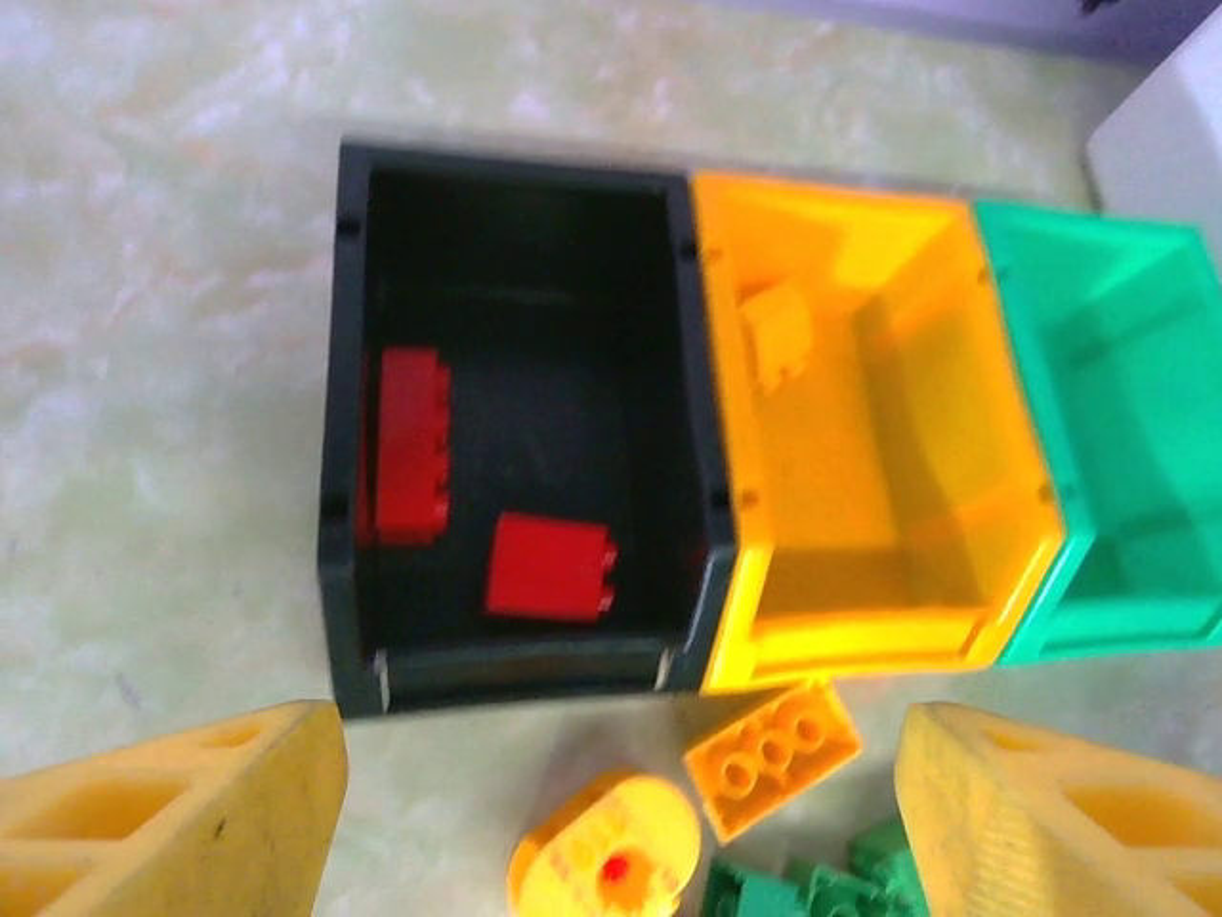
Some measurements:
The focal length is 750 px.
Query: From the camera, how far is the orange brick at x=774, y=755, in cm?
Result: 27.3 cm.
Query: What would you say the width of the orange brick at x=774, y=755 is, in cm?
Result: 3.4 cm.
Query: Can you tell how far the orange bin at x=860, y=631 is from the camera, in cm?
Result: 26.8 cm.
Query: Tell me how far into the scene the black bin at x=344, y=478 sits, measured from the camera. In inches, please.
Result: 8.2 in.
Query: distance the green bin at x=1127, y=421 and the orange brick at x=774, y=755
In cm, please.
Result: 24.0 cm.
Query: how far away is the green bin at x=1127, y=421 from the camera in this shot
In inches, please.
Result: 14.0 in.
